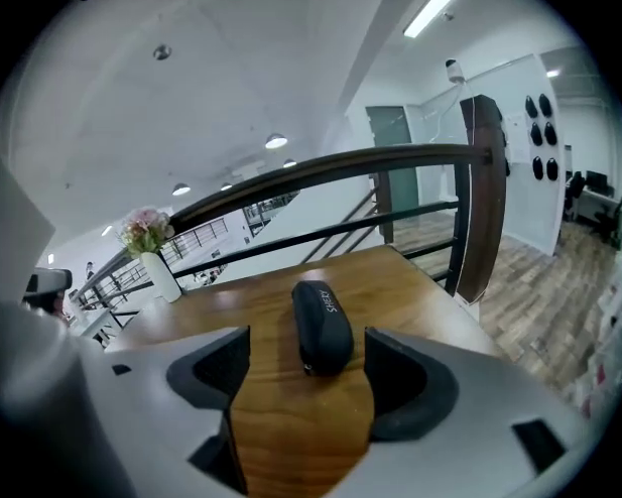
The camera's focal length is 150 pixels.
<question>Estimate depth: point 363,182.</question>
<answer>1.79 meters</answer>
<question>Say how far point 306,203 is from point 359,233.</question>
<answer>0.79 meters</answer>
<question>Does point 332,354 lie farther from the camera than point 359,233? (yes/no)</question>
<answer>No</answer>
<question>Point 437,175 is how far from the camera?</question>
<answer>2.27 meters</answer>
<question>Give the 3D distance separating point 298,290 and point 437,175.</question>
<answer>3.48 meters</answer>
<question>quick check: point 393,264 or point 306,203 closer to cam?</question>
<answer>Point 393,264</answer>
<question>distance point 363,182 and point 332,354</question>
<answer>2.01 meters</answer>
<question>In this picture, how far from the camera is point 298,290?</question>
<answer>0.24 meters</answer>
